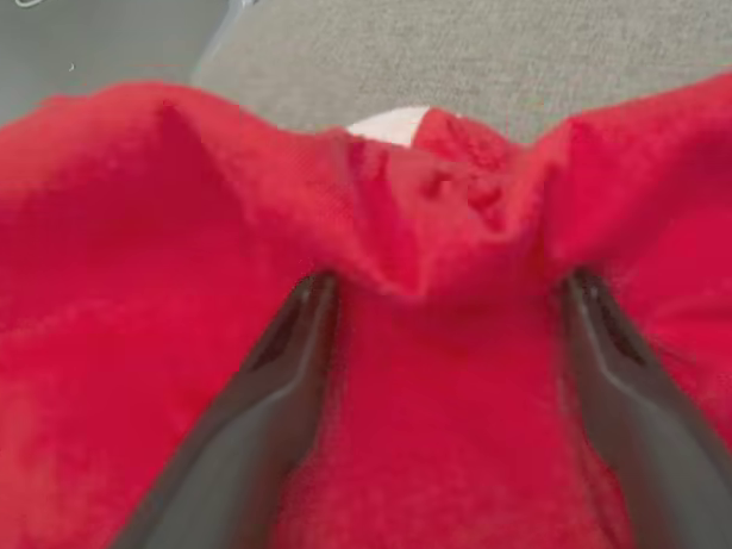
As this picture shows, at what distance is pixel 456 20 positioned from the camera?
6.20 inches

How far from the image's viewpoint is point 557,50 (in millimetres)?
137

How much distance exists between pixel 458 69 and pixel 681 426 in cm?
11.0

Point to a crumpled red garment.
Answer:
(4, 313)

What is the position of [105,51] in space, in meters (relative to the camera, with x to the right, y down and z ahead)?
(-0.403, -0.349, 0.965)

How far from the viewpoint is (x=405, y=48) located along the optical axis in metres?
0.160

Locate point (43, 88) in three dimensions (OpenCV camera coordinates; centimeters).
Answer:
(-50.1, -29.3, 98.3)

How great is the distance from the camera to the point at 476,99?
5.50 inches

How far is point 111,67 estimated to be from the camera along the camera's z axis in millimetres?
939

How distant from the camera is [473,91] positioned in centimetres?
14.2

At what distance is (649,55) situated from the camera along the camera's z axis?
0.407 ft

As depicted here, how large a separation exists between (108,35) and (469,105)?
1007mm

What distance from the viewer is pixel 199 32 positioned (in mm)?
892
